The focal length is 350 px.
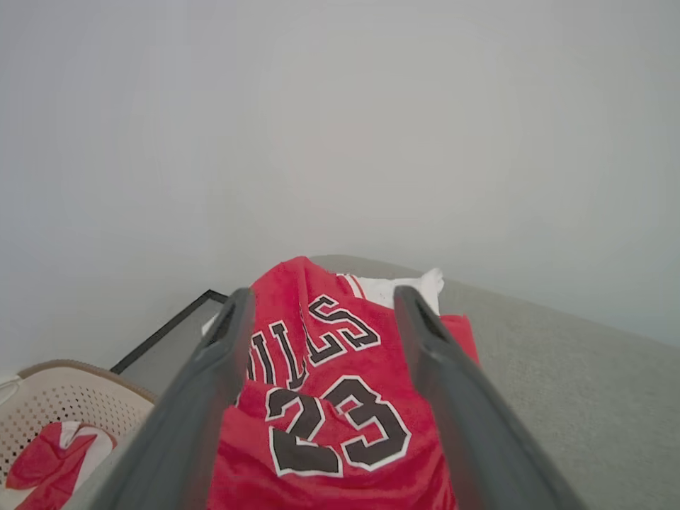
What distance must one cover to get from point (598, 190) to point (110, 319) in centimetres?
84.2

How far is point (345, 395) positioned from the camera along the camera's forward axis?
0.264 m

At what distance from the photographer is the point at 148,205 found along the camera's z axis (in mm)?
654

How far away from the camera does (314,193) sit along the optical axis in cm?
63.5

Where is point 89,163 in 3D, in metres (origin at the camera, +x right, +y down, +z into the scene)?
(-0.397, -0.146, 0.528)

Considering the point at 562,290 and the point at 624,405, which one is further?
the point at 562,290

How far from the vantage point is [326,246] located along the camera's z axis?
68.6 cm

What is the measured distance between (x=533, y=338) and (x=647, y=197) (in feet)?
0.892

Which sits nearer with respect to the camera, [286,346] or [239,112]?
[286,346]

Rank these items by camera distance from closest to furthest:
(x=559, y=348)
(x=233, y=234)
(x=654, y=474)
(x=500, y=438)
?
(x=500, y=438) < (x=654, y=474) < (x=559, y=348) < (x=233, y=234)

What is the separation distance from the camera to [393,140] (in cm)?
54.1

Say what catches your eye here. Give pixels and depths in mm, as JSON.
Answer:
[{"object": "garment", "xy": [334, 397], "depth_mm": 264}]

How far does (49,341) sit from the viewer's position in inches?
21.99

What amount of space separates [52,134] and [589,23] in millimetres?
712

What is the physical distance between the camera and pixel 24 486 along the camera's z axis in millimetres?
467

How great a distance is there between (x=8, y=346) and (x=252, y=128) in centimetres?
51.7

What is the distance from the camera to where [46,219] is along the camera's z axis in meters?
0.497

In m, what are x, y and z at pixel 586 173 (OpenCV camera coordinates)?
(0.332, -0.110, 0.474)
